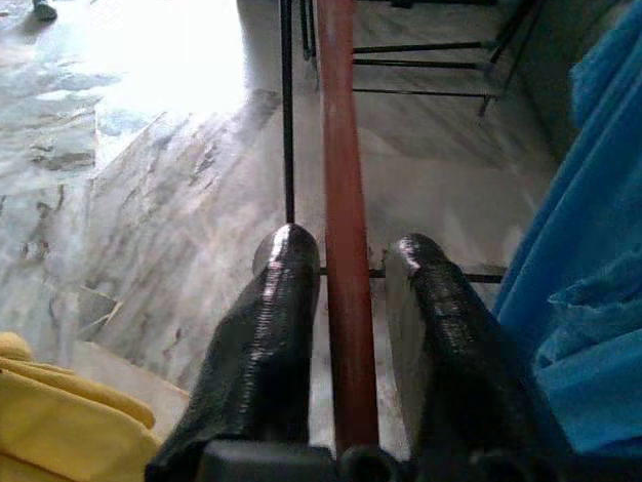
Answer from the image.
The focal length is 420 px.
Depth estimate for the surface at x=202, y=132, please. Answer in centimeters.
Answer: about 113.5 centimeters
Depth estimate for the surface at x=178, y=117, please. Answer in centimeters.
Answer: about 117.3 centimeters
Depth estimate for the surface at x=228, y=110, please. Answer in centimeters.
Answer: about 118.7 centimeters
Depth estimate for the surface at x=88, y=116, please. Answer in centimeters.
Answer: about 118.0 centimeters
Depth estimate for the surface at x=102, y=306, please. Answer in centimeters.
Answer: about 84.8 centimeters
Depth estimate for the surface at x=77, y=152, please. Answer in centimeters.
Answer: about 110.0 centimeters
